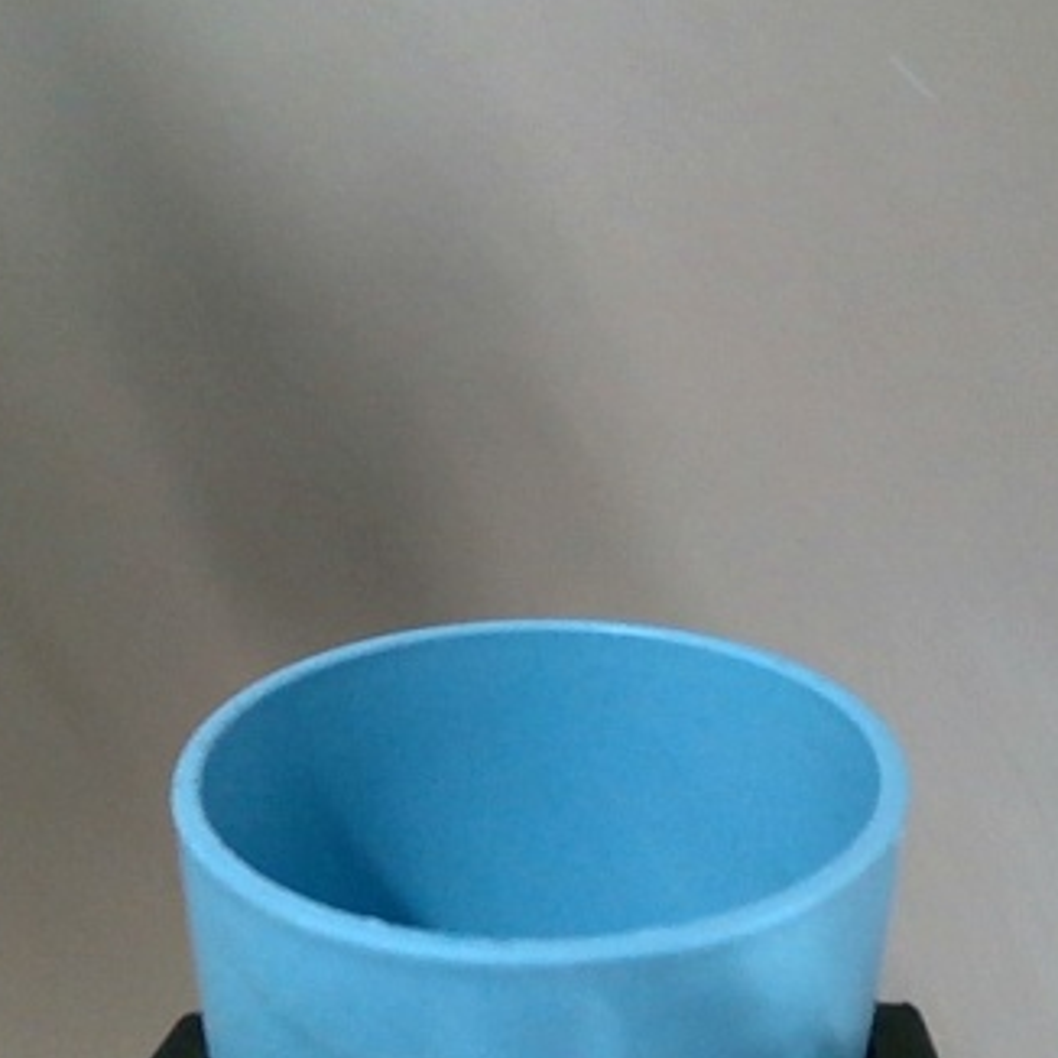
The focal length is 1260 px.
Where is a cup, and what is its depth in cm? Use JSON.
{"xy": [543, 884], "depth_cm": 17.7}
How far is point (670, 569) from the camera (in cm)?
34.9
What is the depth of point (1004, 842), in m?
0.34
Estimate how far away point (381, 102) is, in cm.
34.2
